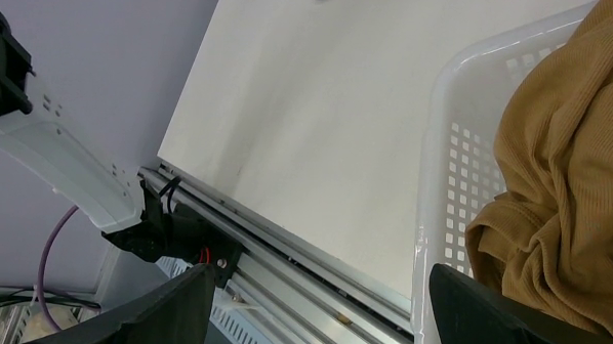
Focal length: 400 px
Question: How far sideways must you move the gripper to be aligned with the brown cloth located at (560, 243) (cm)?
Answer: right by 13.2 centimetres

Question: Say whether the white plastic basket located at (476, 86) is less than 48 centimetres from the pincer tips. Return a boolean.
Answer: true

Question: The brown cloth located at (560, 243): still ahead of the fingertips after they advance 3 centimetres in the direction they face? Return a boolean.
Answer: true

